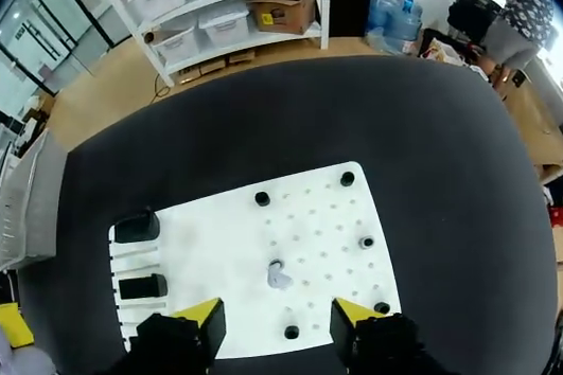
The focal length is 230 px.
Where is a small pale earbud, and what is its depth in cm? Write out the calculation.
Pixel: (276, 274)
Endpoints: (270, 262), (283, 288)
Size in pixels = sqrt((283 - 270)^2 + (288 - 262)^2) = 29 px
Real size: about 2.2 cm
Distance = focal length * real size / size in pixels = 230 * 2.2 / 29 = 17.4 cm
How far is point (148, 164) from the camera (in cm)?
23.8
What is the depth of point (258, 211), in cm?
20.4
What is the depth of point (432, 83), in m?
0.232
